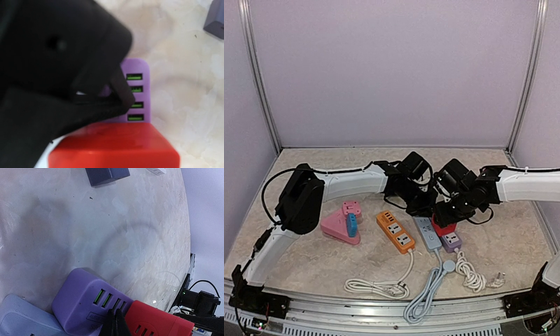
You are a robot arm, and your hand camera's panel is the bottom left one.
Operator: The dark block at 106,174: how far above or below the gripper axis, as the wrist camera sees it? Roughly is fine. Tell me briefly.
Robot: I'd say 0.10 meters up.
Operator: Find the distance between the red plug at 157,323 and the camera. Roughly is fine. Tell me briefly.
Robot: Somewhere near 0.08 meters.
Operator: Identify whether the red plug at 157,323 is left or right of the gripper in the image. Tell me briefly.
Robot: Going by the photo, right.
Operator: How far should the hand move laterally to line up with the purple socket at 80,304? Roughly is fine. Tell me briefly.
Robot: Estimate: 0.02 meters to the left.
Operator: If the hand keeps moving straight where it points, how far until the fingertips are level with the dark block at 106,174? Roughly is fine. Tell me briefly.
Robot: 0.04 meters or so.
